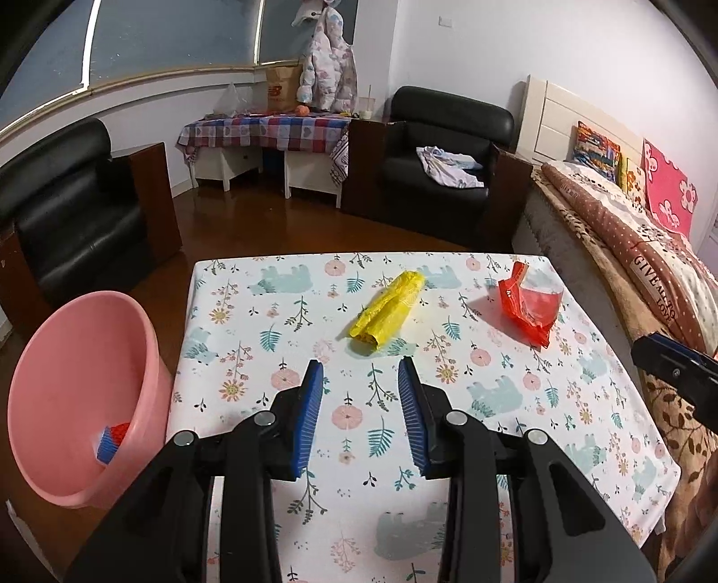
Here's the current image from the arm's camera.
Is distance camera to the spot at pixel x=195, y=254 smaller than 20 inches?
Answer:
no
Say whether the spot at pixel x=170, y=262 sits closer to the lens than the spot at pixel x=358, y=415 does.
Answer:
no
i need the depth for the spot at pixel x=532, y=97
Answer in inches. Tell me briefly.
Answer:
Roughly 45.4 inches from the viewpoint.
